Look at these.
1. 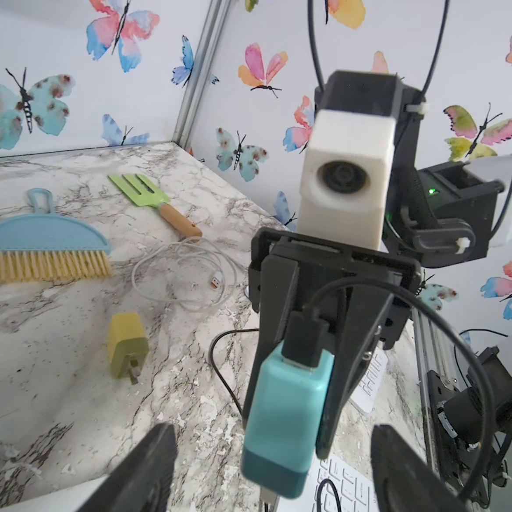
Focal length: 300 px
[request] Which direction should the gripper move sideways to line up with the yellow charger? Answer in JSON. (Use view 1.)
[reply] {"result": "left"}
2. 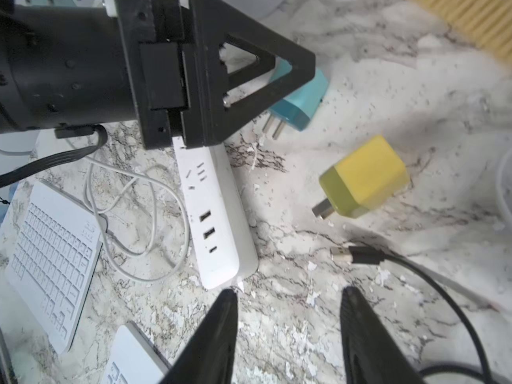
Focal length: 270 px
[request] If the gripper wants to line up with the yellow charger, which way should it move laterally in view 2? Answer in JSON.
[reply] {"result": "right"}
